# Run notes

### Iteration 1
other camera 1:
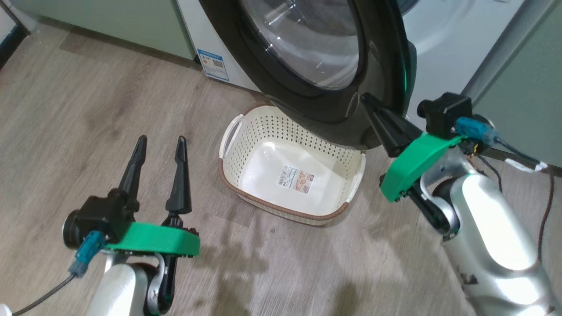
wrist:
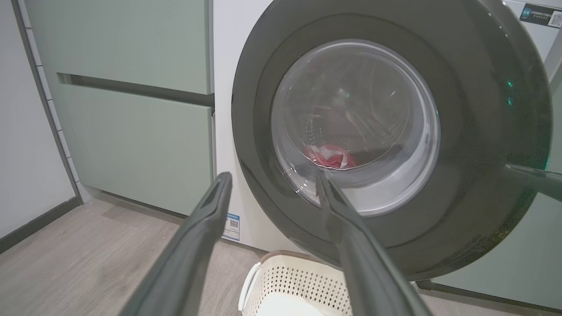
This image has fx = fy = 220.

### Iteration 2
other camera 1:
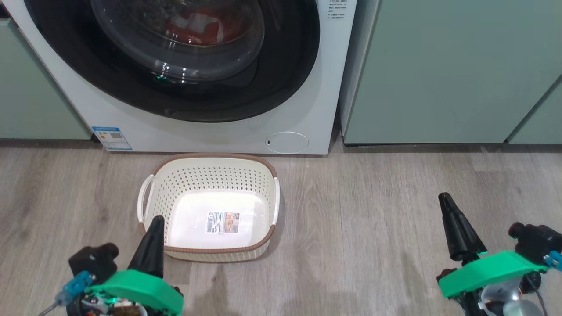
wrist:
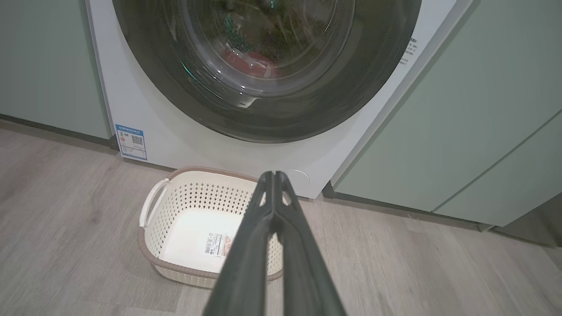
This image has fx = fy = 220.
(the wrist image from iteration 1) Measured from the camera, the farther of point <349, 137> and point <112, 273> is point <112, 273>.
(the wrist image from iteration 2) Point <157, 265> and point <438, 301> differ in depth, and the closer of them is point <157, 265>.
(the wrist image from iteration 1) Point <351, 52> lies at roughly 406 mm from the camera.
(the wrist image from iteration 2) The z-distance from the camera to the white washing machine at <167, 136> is 550 mm.
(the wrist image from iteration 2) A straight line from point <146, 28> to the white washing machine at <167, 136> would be 265 mm long.
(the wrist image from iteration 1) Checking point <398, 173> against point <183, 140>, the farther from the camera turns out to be point <183, 140>.
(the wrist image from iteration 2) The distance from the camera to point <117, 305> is 398 mm.
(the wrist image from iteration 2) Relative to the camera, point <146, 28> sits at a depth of 357 mm.
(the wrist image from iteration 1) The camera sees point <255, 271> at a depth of 498 mm.
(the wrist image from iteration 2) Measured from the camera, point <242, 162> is 604 mm away.
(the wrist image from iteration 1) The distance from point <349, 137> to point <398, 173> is 130 mm.
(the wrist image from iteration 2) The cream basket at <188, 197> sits 551 mm from the camera.
